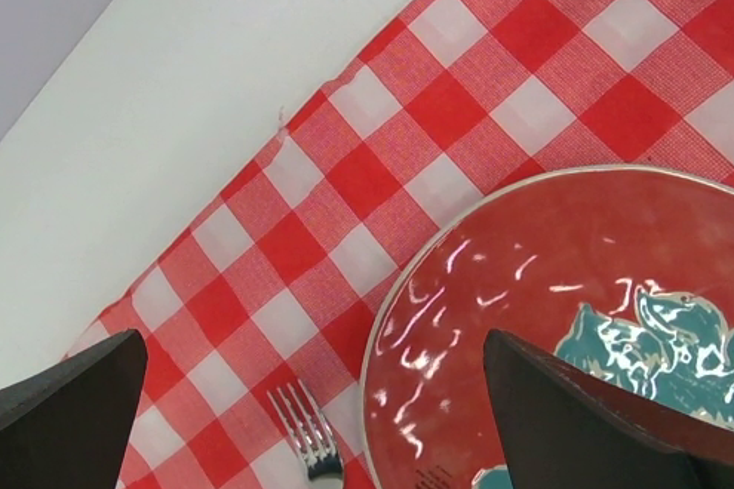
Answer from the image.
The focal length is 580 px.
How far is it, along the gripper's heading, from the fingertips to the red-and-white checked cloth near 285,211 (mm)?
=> 158 millimetres
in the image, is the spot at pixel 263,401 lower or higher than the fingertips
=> lower
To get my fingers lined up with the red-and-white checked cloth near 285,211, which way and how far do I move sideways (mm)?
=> left by 17 millimetres
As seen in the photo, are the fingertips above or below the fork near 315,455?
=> above
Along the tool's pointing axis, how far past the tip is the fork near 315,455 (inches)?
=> 1.7 inches
